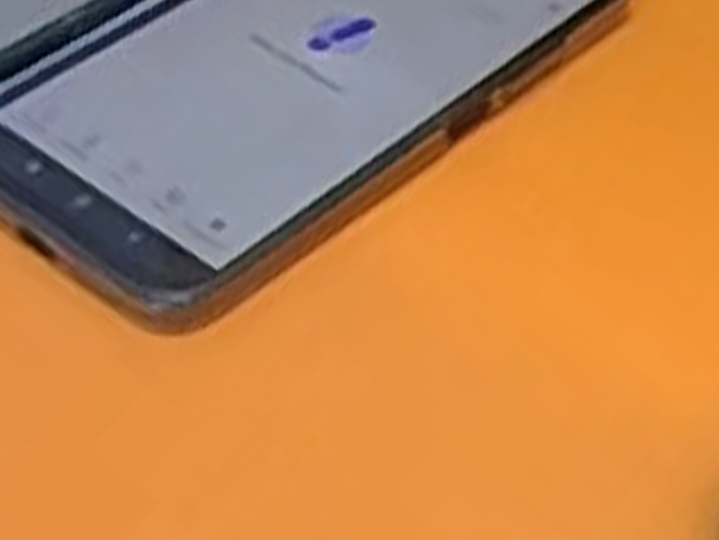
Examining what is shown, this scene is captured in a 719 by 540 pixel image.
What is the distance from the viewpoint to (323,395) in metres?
0.362

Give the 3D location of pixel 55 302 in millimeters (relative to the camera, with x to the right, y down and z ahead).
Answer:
(-64, 7, 352)

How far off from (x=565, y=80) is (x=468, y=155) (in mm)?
36

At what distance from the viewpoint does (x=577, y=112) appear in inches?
15.41

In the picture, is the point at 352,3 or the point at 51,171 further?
the point at 352,3

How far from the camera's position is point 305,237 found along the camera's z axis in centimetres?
35.9

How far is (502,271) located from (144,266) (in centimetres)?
8.1

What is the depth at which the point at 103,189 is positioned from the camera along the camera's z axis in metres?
0.360

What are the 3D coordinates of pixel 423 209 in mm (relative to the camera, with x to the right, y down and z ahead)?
(15, -14, 371)

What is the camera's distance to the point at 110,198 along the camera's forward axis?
358 millimetres

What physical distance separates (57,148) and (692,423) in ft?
0.503

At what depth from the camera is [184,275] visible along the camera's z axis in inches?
13.46

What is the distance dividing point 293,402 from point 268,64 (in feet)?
0.285

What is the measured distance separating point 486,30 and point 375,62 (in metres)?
0.029

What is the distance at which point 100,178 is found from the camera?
1.188 feet

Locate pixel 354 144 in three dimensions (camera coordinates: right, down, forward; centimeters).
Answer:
(-0.1, -2.9, 37.3)

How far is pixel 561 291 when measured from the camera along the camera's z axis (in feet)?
1.201

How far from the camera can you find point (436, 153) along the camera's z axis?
0.380 meters

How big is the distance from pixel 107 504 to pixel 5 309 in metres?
0.049
